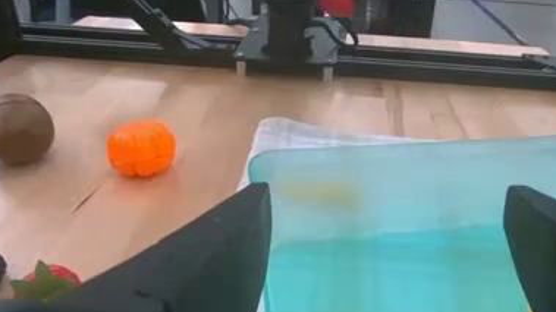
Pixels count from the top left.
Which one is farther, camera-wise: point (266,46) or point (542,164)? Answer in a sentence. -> That would be point (266,46).
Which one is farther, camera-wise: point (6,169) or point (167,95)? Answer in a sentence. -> That would be point (167,95).
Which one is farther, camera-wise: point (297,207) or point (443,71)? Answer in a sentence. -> That would be point (443,71).
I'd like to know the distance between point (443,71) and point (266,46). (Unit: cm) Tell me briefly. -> About 22.6 centimeters, straight-line.
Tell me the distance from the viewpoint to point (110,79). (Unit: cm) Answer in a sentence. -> It's 57.0 centimeters away.
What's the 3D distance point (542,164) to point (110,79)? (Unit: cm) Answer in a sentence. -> It's about 46.5 centimeters.
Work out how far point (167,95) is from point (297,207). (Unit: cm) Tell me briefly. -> Straight line: 27.2 centimeters.
